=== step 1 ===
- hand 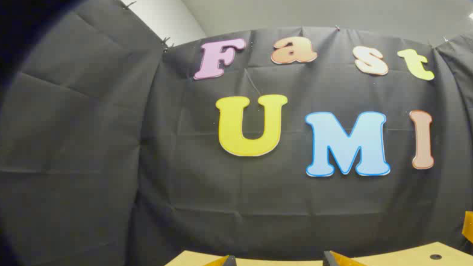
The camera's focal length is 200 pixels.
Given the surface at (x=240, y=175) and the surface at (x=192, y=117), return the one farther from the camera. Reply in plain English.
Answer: I'd go with the surface at (x=192, y=117).
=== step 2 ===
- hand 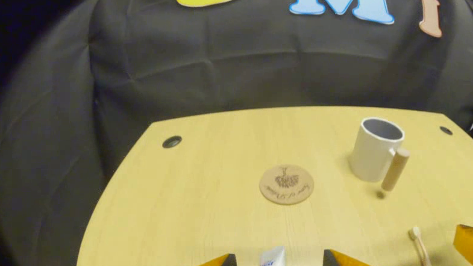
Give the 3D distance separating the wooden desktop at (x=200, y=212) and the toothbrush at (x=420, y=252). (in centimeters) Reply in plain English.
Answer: I'd say 37.4cm.
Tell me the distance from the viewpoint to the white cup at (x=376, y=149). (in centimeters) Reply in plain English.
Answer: Maybe 25.1cm.
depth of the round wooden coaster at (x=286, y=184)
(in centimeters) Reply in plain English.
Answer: It's roughly 30.9cm from the lens.
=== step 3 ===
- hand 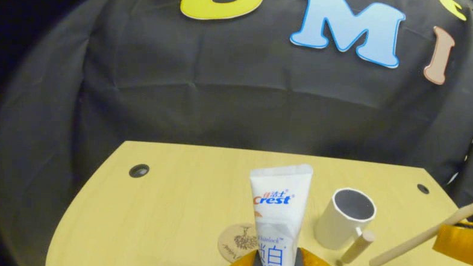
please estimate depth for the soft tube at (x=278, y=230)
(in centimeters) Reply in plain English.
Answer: I'd estimate 9.2cm.
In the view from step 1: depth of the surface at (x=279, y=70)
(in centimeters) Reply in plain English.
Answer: 111.0cm or so.
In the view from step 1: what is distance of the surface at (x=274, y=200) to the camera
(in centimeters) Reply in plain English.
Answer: The depth is 89.4cm.
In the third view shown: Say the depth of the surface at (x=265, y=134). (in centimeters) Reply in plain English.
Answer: About 67.7cm from the camera.
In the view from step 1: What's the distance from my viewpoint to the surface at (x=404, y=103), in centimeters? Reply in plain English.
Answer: Close to 81.5cm.
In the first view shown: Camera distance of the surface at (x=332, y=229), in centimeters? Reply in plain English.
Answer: The camera is 73.3cm from the surface at (x=332, y=229).
